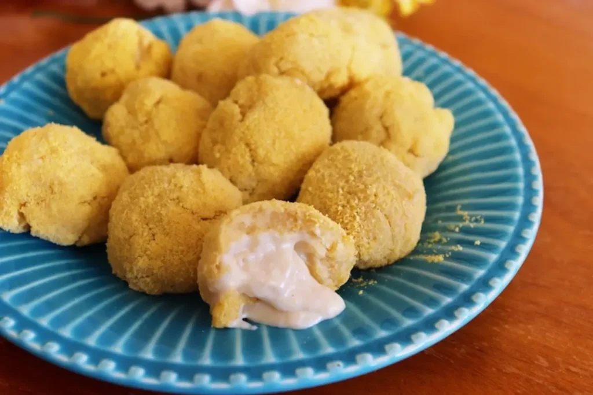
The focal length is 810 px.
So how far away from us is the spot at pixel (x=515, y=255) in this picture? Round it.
approximately 26 centimetres
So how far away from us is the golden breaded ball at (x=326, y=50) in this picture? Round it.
approximately 30 centimetres
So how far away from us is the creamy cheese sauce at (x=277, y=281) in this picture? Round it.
approximately 24 centimetres
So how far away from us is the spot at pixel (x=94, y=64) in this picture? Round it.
approximately 32 centimetres
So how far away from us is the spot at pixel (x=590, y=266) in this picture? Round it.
approximately 29 centimetres
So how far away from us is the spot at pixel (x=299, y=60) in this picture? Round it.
approximately 29 centimetres
